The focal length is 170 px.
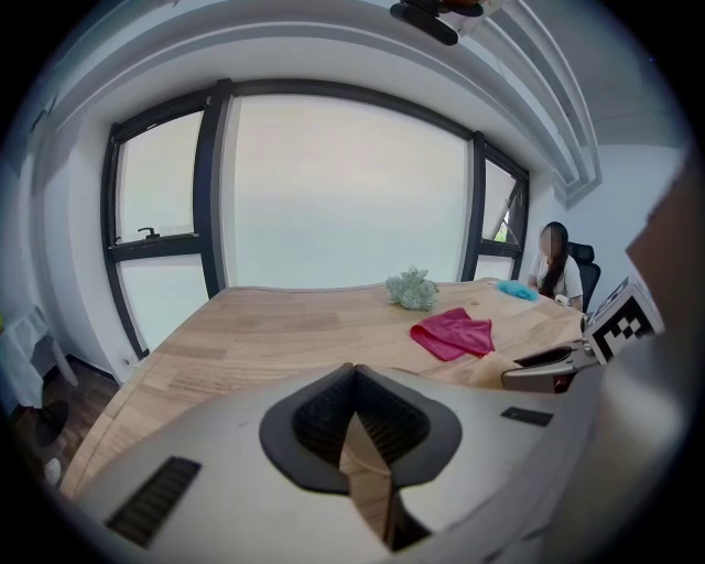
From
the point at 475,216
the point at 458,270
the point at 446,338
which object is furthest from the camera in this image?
the point at 458,270

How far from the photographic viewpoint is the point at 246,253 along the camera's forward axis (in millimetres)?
787

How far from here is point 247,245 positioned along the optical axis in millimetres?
776

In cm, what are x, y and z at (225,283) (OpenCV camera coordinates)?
(-66.7, 3.4, 76.5)

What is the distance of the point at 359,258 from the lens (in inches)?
36.81

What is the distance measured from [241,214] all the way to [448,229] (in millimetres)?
1277

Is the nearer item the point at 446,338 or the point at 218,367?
the point at 218,367

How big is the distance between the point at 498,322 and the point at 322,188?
903mm

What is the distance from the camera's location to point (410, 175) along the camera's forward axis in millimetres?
871

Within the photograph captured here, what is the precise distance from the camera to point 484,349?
0.823 ft

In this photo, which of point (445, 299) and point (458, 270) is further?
point (458, 270)

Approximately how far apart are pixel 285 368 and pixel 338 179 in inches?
34.02

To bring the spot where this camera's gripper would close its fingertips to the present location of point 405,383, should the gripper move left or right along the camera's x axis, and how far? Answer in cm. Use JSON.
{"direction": "right", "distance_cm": 1.9}

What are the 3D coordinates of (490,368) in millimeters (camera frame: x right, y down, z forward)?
(188, 123, 167)

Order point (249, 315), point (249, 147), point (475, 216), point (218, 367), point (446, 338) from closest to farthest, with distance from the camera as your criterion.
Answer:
point (218, 367)
point (446, 338)
point (249, 315)
point (249, 147)
point (475, 216)

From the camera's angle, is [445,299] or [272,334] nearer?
[272,334]

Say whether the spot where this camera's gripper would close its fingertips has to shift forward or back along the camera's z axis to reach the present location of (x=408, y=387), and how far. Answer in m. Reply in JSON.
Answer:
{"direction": "back", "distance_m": 0.044}

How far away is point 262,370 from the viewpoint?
21.2 centimetres

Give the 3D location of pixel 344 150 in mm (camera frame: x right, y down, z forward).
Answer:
(-32, -671, 751)

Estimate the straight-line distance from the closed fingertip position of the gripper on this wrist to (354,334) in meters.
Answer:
0.219

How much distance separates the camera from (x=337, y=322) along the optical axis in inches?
14.18

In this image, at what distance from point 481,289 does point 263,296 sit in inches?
33.29

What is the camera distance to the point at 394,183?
0.863m

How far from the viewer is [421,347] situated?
282 millimetres

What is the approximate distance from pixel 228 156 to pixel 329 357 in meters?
1.018

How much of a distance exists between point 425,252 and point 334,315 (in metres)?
0.881

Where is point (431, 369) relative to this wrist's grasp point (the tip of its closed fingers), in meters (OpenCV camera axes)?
(0.121, 0.094, 0.120)
